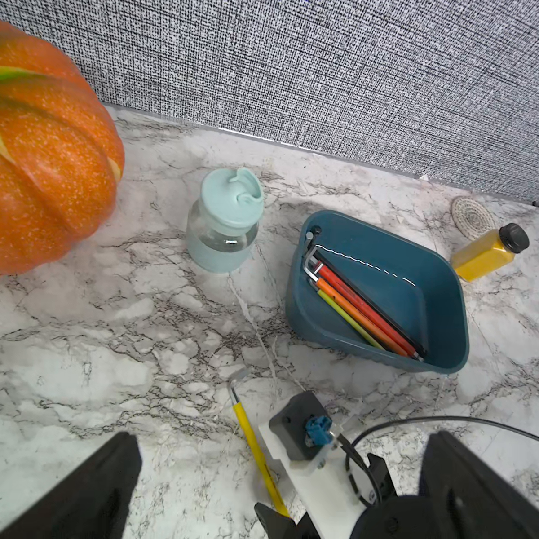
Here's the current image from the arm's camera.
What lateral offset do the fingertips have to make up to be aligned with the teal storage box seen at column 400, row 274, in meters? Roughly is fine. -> 0.19 m to the right
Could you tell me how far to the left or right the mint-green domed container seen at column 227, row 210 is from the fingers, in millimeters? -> 48 mm to the left
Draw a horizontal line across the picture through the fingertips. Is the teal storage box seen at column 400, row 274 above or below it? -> above
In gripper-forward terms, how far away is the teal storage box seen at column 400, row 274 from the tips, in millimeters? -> about 354 mm
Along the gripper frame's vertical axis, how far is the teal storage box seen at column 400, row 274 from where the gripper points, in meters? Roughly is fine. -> 0.12 m down
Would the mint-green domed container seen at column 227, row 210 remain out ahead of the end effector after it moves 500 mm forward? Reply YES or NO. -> NO
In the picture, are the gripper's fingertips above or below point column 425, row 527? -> above
